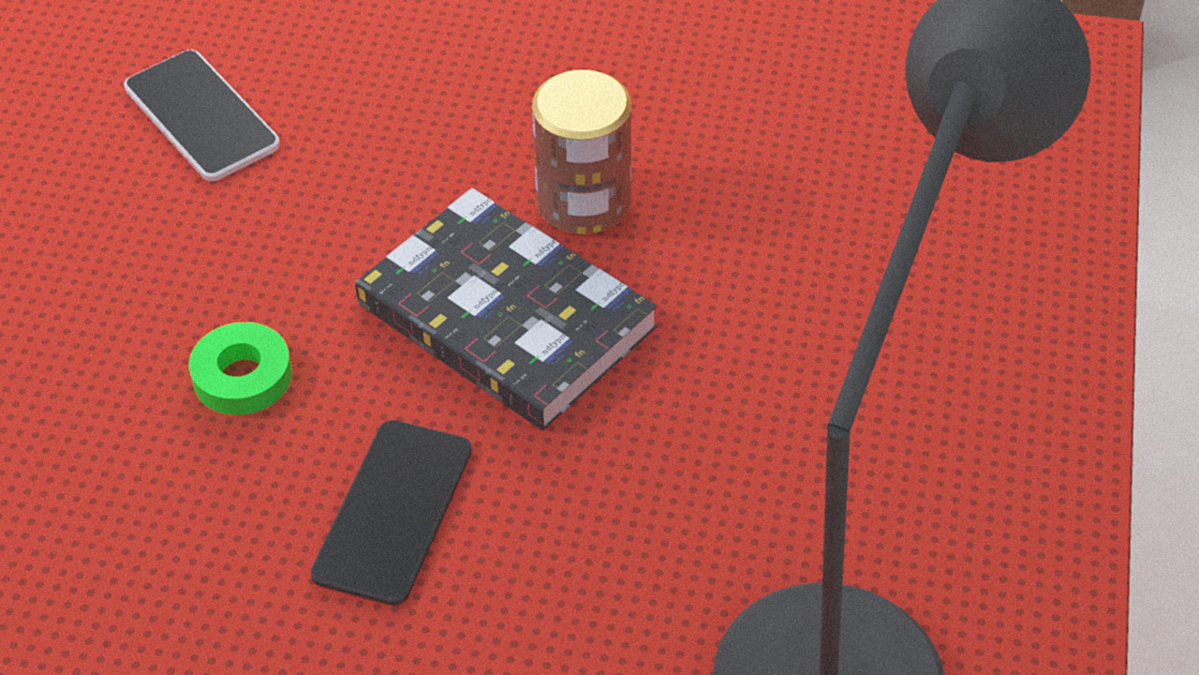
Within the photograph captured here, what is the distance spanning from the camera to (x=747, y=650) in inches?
52.30

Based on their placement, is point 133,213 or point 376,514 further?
point 133,213

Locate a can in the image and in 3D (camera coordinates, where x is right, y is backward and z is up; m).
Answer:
(583,151), at (-0.012, -1.517, 0.137)

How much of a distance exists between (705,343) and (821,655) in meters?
0.316

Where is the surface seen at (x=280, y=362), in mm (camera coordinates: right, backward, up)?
(-231, -1486, -18)

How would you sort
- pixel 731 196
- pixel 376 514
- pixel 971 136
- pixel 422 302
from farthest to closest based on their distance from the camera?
pixel 731 196
pixel 422 302
pixel 376 514
pixel 971 136

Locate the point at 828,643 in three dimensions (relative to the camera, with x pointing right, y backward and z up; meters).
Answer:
(0.139, -1.250, -0.186)

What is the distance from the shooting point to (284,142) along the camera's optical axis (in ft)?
5.445

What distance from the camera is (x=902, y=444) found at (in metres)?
1.457

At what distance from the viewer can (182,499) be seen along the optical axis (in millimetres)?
1432

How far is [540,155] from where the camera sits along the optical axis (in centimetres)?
154.6

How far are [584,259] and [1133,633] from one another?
36.98 inches

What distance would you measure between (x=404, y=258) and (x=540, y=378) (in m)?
0.156

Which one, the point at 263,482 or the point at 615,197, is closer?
the point at 263,482

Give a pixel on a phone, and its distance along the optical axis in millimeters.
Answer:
[392,513], 1412 millimeters

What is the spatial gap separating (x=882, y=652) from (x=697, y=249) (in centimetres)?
38.6

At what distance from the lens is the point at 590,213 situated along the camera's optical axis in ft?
5.146

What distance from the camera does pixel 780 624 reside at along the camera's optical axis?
4.398 feet

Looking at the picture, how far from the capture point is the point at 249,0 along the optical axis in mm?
1772
